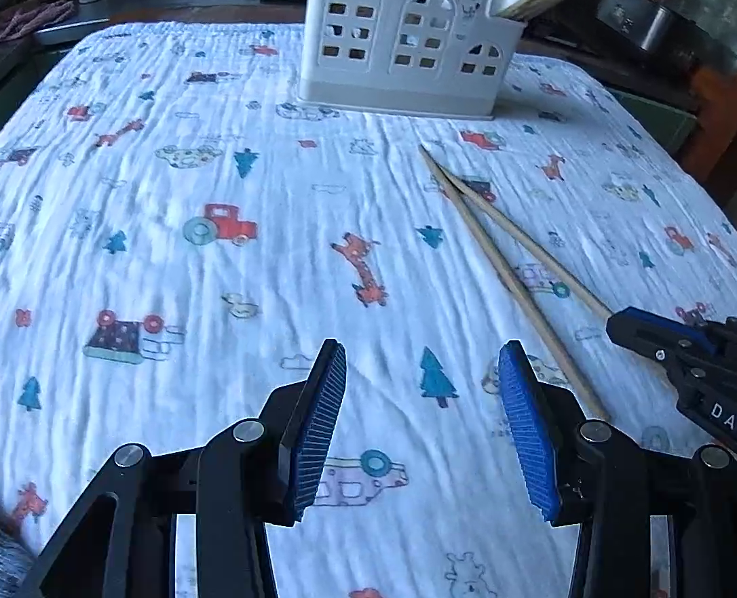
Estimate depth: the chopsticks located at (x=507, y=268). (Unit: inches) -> Somewhere near 9.7 inches.
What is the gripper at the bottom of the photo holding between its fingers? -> Nothing; its jaws are open
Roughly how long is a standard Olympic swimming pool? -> 50 metres
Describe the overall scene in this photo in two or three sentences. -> A white cloth printed with tractors, trees, giraffes and cars covers a flat surface. Two thin wooden sticks lie on it in a narrow V shape, and a pale plastic basket with cut-out holes stands at the back. Black gripper fingers with blue ridged pads reach in from the bottom, and part of another black gripper shows at the right edge.
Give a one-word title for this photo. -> Chopsticks
